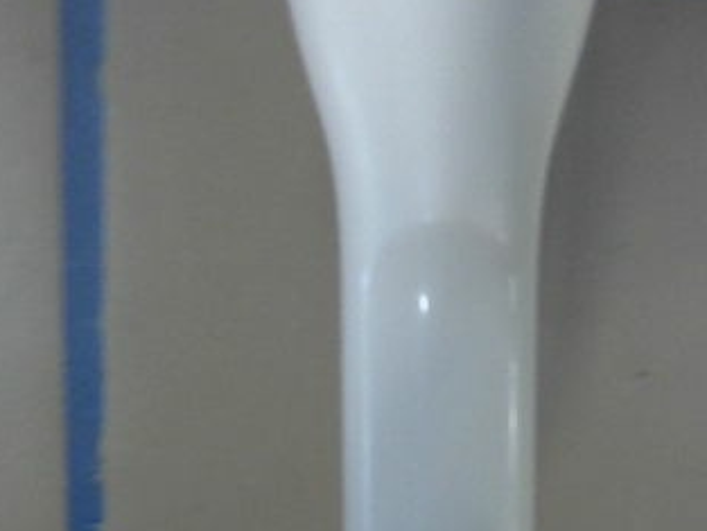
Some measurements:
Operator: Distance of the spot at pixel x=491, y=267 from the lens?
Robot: approximately 4.7 inches
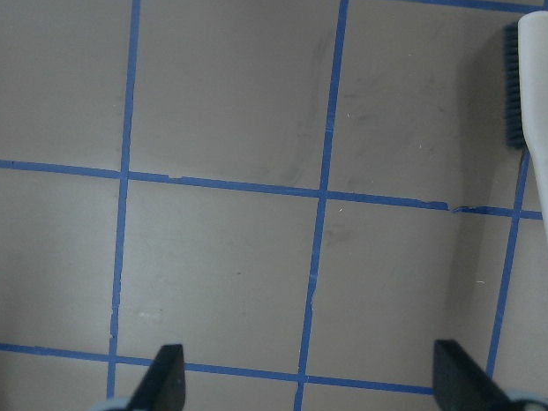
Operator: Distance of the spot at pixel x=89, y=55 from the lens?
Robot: approximately 19.2 inches
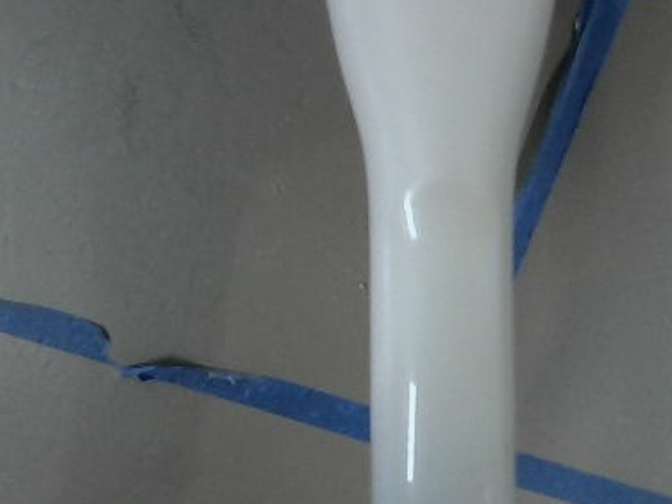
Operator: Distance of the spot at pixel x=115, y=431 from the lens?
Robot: approximately 8.4 inches
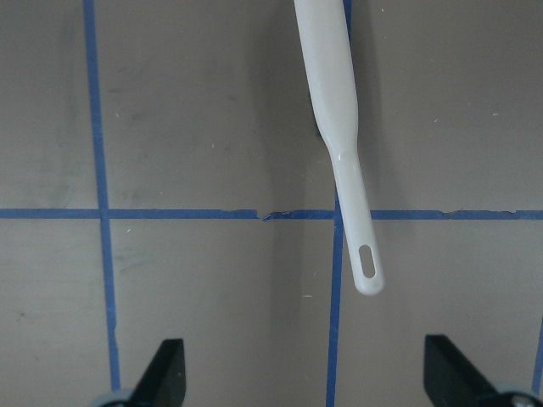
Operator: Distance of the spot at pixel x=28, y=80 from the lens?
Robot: approximately 14.5 inches
